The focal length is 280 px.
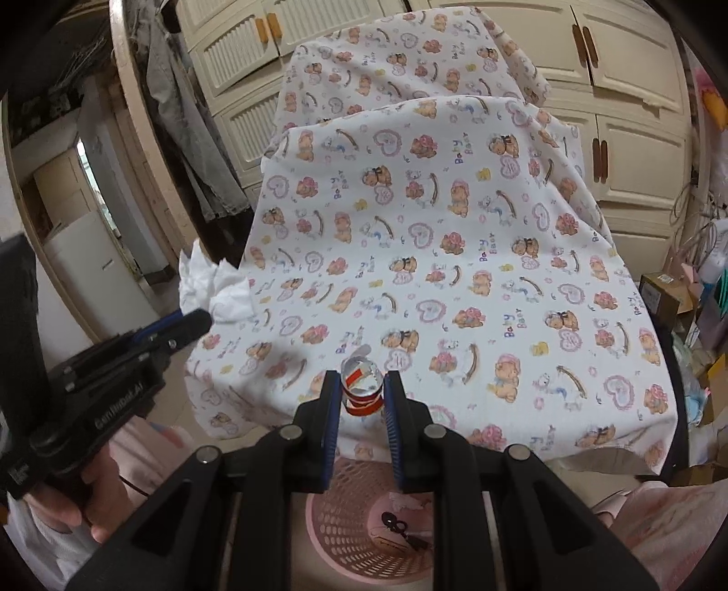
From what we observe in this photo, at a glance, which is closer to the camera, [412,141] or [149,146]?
[412,141]

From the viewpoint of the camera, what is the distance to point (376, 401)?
118 millimetres

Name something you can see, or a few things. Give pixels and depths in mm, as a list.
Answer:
- small crumpled red-and-silver wrapper (361, 379): 117 mm
- pink perforated basket (339, 514): 387 mm

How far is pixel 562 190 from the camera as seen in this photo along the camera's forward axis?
0.871 feet

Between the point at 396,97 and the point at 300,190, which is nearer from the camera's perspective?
the point at 300,190

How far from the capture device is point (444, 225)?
0.341 meters

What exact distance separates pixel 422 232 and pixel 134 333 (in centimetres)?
33.7

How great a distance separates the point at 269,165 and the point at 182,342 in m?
0.305

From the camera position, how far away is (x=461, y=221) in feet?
1.075

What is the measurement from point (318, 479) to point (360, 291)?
29.4cm

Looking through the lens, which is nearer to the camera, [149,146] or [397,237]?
[397,237]

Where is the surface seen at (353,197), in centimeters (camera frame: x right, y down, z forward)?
(-1.0, -14.7, 35.3)

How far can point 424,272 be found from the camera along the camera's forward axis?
34.4cm

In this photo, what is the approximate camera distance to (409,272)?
35.2 cm

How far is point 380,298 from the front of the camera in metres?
0.326

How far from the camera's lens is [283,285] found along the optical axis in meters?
0.414

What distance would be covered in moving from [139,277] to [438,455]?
11.184ft

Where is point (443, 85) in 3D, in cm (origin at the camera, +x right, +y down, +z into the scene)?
(14.6, -39.3, 36.2)
